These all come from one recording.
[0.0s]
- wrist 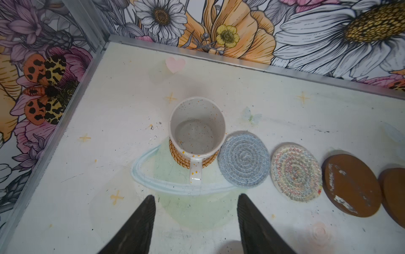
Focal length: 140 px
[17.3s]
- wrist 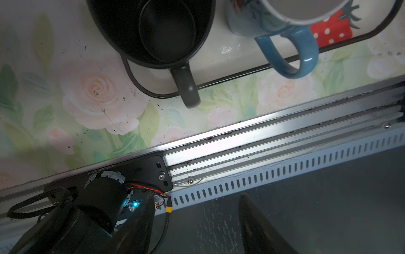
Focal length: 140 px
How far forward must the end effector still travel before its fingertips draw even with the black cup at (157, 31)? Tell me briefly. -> 144 mm along the approach axis.
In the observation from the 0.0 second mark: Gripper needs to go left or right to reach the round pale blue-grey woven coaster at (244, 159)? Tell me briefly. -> Confirmed: right.
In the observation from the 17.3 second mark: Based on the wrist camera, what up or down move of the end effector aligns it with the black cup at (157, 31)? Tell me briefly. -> About 103 mm up.
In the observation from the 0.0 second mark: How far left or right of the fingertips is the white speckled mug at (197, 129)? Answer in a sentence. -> It comes to 3 mm right.
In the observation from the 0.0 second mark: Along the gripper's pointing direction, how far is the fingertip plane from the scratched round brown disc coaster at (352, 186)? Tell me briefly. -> Close to 133 mm.
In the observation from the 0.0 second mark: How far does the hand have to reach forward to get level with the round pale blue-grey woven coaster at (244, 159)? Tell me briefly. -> Roughly 168 mm.
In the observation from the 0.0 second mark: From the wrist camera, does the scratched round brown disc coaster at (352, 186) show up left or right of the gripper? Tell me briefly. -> Going by the photo, right.
